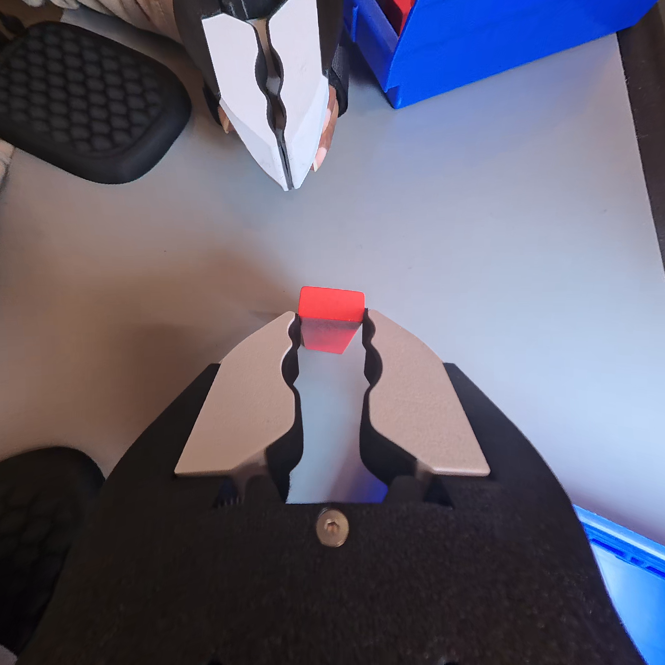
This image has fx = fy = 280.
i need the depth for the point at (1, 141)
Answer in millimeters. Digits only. 249
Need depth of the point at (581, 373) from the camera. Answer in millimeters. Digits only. 208
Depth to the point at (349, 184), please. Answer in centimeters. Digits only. 24.3
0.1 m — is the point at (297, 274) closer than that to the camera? No.
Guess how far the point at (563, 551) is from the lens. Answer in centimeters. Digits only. 5.0
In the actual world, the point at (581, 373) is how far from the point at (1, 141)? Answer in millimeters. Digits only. 523
